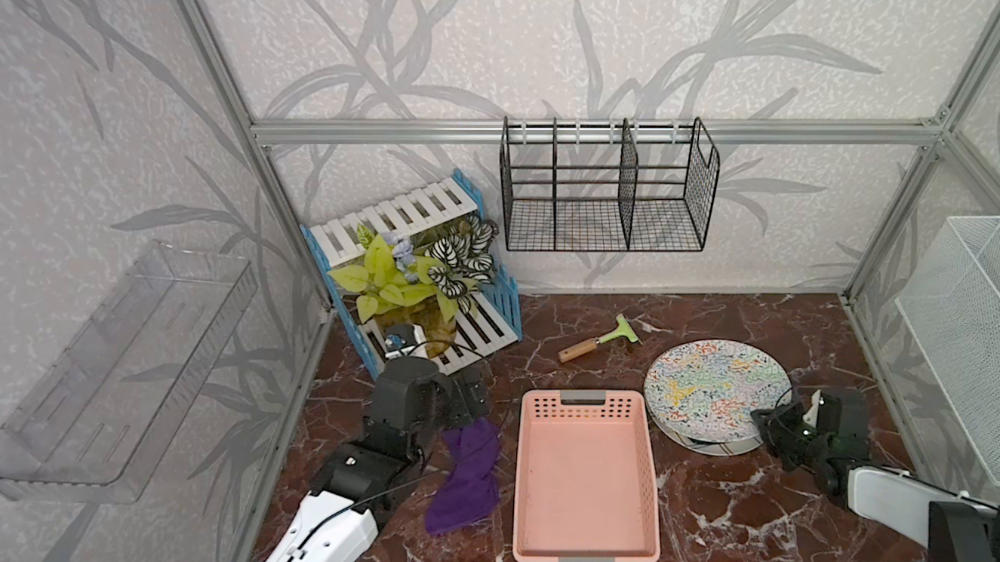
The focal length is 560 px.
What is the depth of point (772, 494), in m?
0.94
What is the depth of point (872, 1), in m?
0.83
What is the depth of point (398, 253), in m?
0.91
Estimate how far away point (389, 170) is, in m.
1.04
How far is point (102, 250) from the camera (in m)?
0.68
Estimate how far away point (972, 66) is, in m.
0.88
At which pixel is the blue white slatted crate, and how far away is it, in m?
(329, 241), 0.926 m
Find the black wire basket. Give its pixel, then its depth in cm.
(564, 186), 106.2 cm
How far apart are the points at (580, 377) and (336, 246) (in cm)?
50.0
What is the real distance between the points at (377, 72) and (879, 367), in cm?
111.1
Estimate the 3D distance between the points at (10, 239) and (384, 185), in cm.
57.9
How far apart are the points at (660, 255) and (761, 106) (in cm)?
36.0
